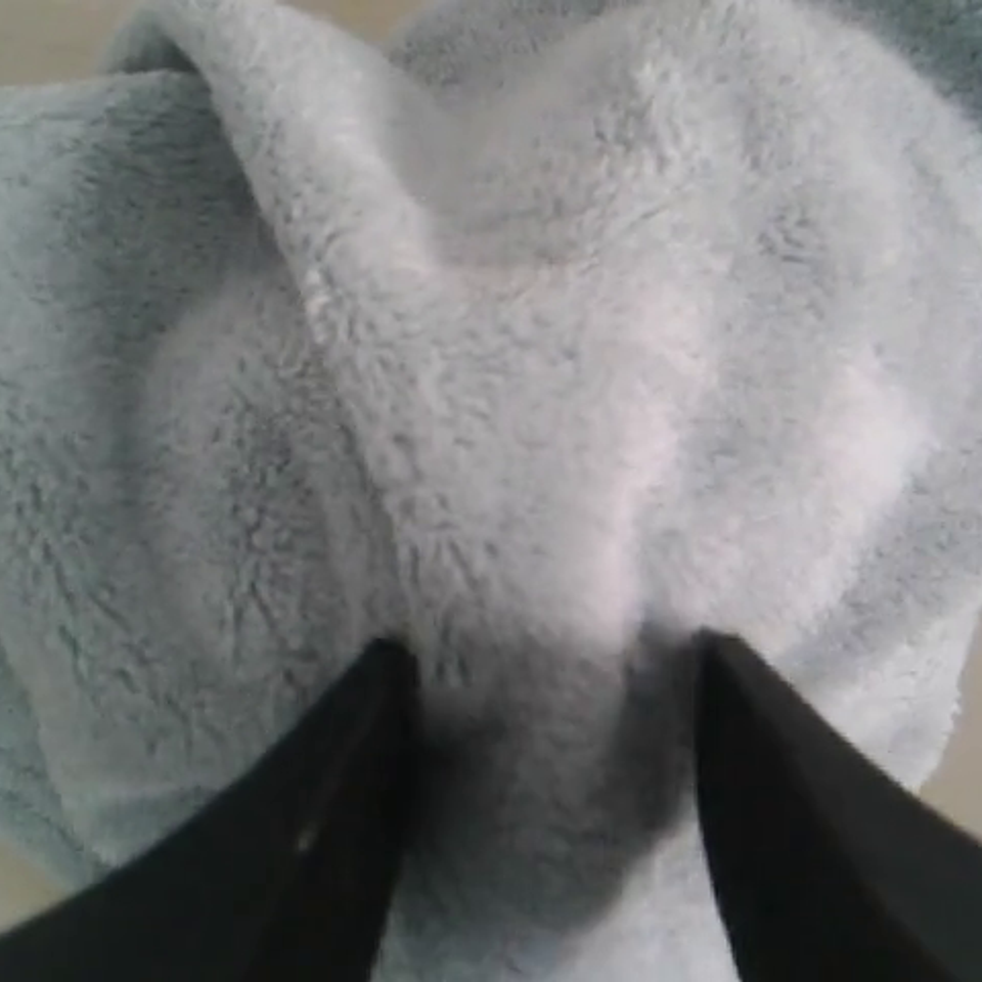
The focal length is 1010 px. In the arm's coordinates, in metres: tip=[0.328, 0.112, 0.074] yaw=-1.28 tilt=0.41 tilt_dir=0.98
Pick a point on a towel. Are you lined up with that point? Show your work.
Towel: pixel (541, 338)
Spot straight below the gripper: (553, 718)
Gap right in the image ≈ -0.001 m
Gap up in the image ≈ 0.045 m
Image right, in the arm's axes = (cos(yaw), sin(yaw)) = (cos(-1.28), sin(-1.28)) = (0.287, -0.958)
Image up, in the arm's axes = (-sin(yaw), cos(yaw)) = (0.958, 0.287)
Move = gap right · image right + gap up · image up = -0.001 · (0.287, -0.958) + 0.045 · (0.958, 0.287) = (0.043, 0.014) m
New position = tip + move = (0.328, 0.112) + (0.043, 0.014) = (0.371, 0.126) m
Distance to move = √(0.043² + 0.014²) = 0.045 m
Lined up (within 0.02 m)? 0.045 ≥ 0.02, so no
